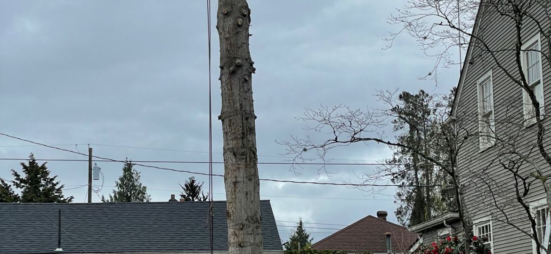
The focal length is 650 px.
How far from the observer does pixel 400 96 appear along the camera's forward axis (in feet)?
126

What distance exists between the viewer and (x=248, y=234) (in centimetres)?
474

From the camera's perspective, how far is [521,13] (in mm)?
9781

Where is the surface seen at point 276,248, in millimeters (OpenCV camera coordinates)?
(39, 4043, 21531)

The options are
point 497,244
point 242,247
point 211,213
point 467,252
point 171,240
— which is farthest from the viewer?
point 171,240

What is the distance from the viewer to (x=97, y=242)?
22312 mm

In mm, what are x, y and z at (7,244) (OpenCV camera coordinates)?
(-9155, 4011, 22047)

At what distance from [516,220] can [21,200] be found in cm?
3312

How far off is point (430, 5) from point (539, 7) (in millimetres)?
4465

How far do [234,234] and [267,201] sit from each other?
19.7 meters

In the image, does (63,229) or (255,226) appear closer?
(255,226)

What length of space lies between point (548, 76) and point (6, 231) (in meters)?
18.6

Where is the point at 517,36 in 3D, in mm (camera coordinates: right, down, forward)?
(3584, -1341, 9555)

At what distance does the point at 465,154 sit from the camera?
16969 millimetres

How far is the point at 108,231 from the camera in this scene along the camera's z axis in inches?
909

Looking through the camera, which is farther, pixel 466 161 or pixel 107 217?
pixel 107 217

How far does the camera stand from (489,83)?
51.5 feet

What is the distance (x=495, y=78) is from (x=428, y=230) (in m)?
9.41

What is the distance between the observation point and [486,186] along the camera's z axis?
13.7m

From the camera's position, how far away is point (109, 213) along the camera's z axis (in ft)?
80.0

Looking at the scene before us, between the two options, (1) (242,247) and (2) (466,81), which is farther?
(2) (466,81)

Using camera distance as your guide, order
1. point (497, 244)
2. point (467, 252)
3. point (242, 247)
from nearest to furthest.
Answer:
1. point (242, 247)
2. point (467, 252)
3. point (497, 244)

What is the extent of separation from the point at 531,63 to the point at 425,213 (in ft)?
81.5
